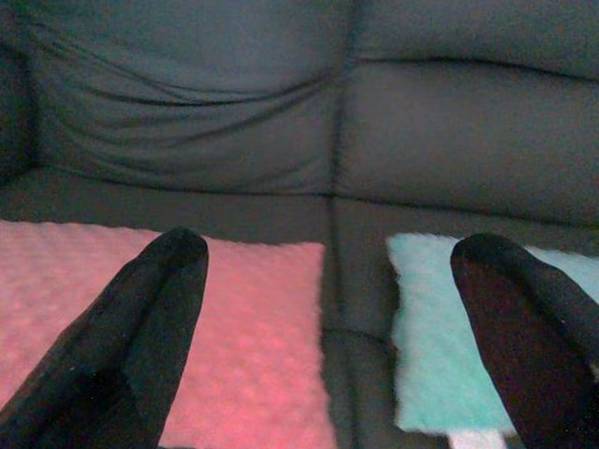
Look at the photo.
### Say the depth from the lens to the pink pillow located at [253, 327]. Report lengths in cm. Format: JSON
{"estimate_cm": 33.7}

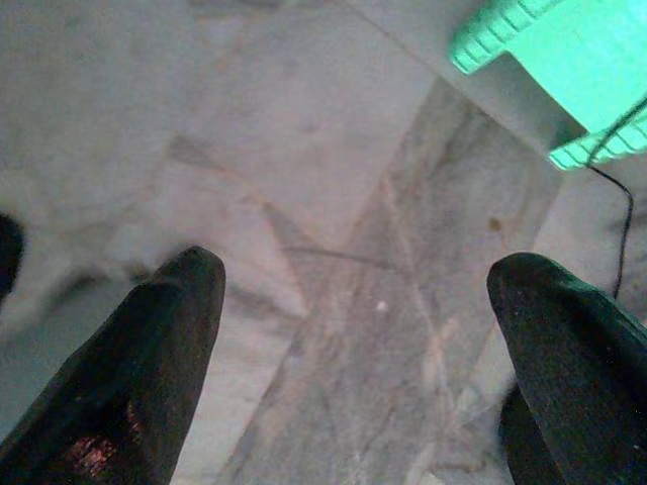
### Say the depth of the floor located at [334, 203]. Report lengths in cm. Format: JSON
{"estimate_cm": 66.7}

